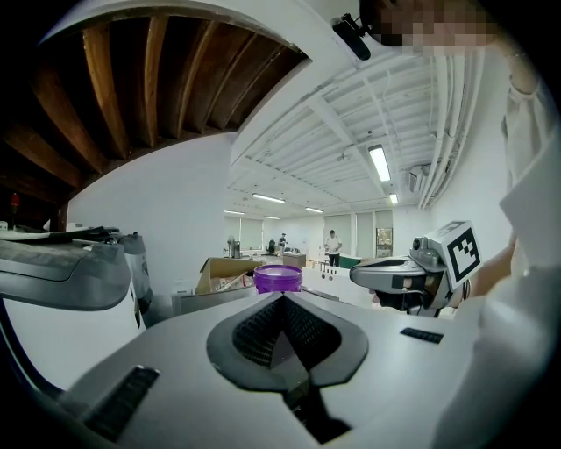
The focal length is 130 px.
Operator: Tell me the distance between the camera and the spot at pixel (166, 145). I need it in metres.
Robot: 0.98 metres.
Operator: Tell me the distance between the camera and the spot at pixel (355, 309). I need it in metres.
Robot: 0.07 metres.
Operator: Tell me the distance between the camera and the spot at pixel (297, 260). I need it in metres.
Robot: 4.42 metres.
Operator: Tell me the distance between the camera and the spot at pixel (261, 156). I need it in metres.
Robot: 2.33 metres.
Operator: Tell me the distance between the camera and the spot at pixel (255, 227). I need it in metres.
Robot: 5.63 metres.
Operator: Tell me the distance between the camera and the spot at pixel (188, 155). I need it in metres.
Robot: 1.18 metres.
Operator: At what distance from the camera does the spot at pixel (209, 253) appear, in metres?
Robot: 1.39 metres.
